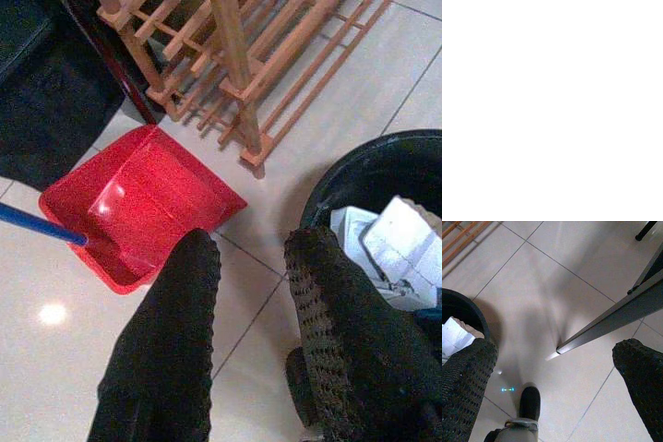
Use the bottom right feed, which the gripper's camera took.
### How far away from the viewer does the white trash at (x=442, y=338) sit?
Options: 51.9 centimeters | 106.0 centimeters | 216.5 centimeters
51.9 centimeters

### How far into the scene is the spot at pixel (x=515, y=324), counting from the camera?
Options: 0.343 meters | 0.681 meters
0.681 meters

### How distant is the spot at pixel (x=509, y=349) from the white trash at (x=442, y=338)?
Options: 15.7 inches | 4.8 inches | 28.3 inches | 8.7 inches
8.7 inches

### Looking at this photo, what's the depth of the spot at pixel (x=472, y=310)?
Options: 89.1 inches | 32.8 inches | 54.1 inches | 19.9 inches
19.9 inches

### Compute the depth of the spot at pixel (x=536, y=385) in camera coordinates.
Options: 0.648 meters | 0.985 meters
0.648 meters

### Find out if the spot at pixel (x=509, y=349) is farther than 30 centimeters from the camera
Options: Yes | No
Yes

